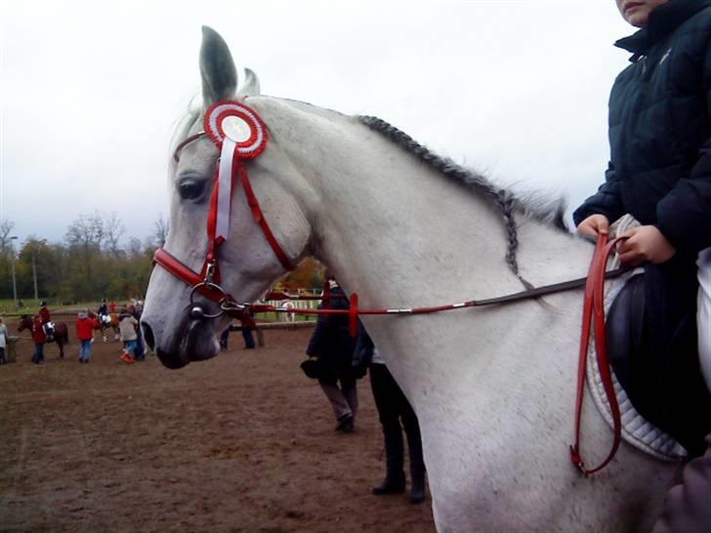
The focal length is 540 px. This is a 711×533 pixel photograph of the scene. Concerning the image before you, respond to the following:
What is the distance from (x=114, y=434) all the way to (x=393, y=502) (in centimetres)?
567

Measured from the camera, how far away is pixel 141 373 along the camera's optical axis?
16484 mm

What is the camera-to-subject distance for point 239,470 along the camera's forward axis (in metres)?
7.22

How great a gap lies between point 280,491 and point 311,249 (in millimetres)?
4779

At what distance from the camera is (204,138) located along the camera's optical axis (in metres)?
2.46

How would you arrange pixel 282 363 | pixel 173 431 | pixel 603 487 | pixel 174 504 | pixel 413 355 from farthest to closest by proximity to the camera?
1. pixel 282 363
2. pixel 173 431
3. pixel 174 504
4. pixel 413 355
5. pixel 603 487

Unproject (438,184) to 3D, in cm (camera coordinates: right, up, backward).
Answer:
(36, 36, -238)

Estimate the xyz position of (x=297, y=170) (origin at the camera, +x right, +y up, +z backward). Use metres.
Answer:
(-0.26, 0.43, -2.41)

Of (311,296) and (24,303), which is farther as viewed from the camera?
(24,303)

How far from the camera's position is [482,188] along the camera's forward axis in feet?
7.71

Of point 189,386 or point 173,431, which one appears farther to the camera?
point 189,386

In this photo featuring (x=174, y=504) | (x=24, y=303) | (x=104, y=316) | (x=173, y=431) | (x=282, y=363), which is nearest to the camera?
(x=174, y=504)

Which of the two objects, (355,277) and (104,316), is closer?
(355,277)

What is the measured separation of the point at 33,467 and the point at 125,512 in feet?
8.71

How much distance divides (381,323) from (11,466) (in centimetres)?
787

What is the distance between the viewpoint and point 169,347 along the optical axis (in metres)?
2.39

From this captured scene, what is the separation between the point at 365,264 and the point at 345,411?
273 inches

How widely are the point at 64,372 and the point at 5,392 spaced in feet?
11.7

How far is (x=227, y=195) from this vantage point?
233cm

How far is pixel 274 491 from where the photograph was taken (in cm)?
639

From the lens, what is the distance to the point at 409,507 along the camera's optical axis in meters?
5.76

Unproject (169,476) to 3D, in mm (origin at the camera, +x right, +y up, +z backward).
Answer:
(-2441, -2761, -7133)

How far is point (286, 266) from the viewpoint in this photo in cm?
243
